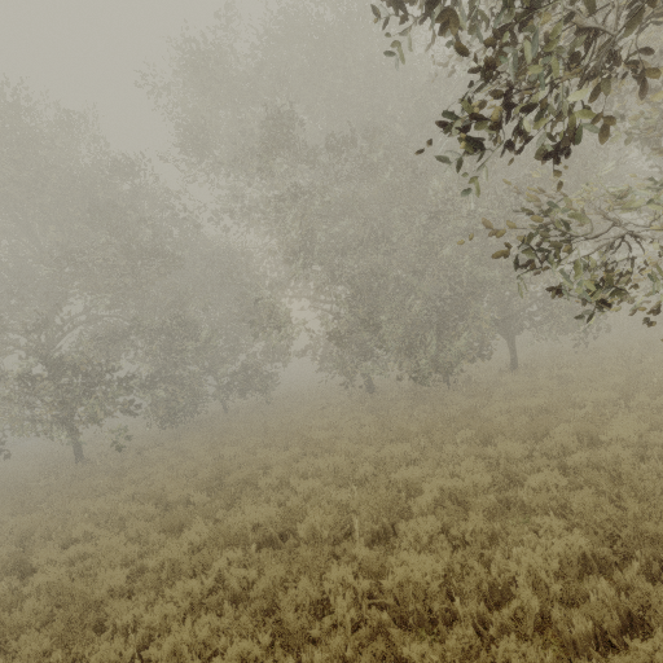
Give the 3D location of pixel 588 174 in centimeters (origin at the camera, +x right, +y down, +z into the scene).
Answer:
(826, -505, 1308)

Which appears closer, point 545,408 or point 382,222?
point 545,408

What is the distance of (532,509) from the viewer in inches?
255

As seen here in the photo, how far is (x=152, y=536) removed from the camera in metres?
8.27

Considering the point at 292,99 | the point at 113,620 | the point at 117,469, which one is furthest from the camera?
the point at 292,99

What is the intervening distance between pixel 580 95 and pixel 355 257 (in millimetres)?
13922

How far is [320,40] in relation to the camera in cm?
1738

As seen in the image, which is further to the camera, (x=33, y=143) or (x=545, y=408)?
(x=33, y=143)

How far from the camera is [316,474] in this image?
1050 cm

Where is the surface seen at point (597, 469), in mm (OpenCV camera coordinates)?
(4750, 2458, 7260)

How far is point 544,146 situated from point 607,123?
758 mm

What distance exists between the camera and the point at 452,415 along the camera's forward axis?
12.4 metres

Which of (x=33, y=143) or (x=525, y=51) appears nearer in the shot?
(x=525, y=51)

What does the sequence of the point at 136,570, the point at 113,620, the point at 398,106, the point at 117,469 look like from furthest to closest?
the point at 398,106 > the point at 117,469 > the point at 136,570 > the point at 113,620

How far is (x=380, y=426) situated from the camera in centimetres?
1326

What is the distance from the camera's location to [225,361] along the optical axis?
77.7 feet

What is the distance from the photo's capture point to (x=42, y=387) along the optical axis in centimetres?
1497

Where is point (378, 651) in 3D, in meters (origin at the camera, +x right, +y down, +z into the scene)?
(0.47, 3.14, 4.05)

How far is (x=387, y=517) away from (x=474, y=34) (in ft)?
22.4

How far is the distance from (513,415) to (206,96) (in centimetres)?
1683

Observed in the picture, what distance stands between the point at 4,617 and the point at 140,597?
5.67 feet

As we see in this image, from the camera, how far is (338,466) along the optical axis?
10053 millimetres

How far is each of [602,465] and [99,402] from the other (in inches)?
601
